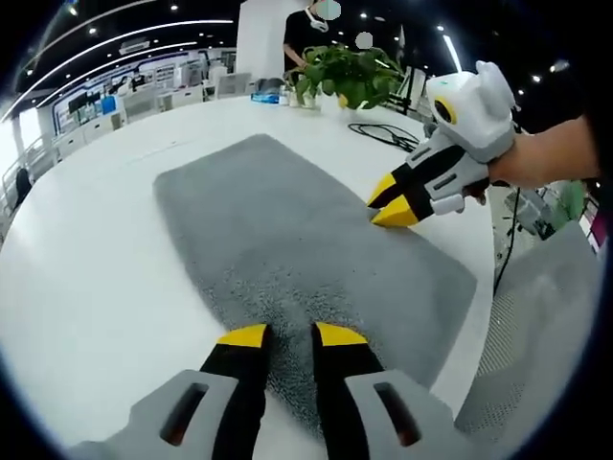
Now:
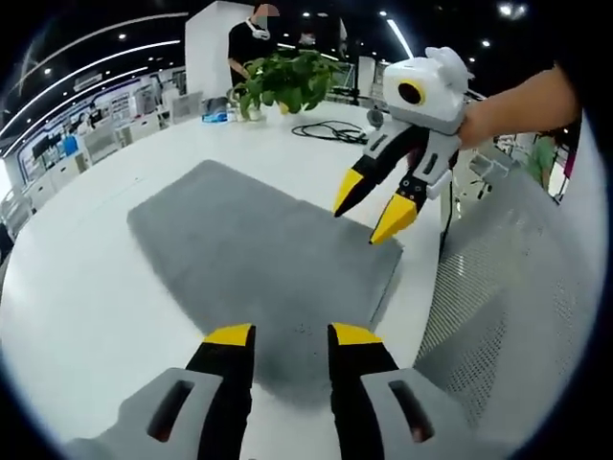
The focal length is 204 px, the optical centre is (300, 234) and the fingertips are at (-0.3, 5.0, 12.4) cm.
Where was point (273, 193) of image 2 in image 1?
[326, 180]
